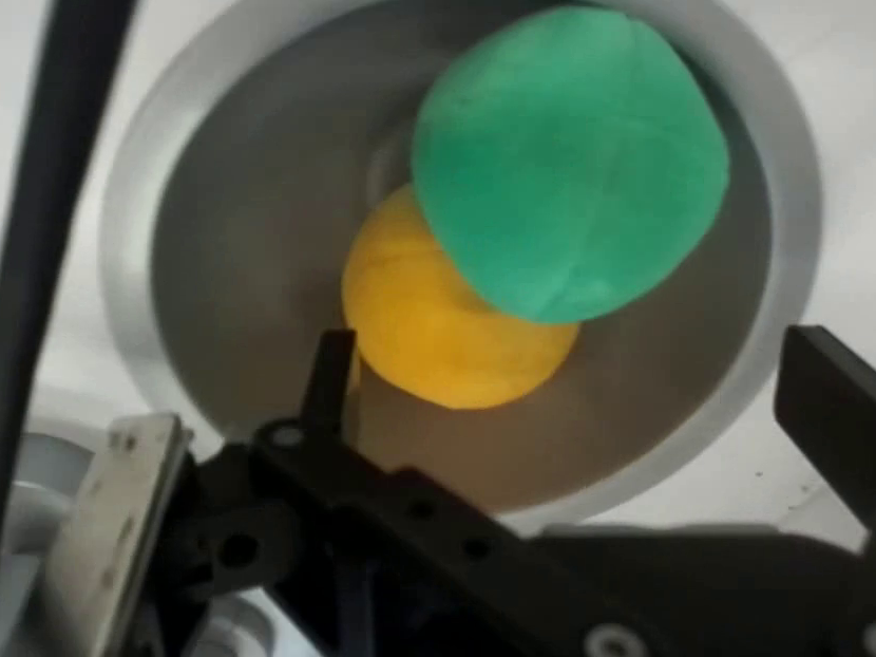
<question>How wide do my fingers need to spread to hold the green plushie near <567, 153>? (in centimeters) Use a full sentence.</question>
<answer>Side to side, the width of the green plushie near <567, 153> is about 5.9 centimetres.</answer>
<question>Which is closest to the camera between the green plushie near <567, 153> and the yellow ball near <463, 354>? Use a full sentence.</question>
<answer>Of the green plushie near <567, 153> and the yellow ball near <463, 354>, the lower depth value goes to the green plushie.</answer>
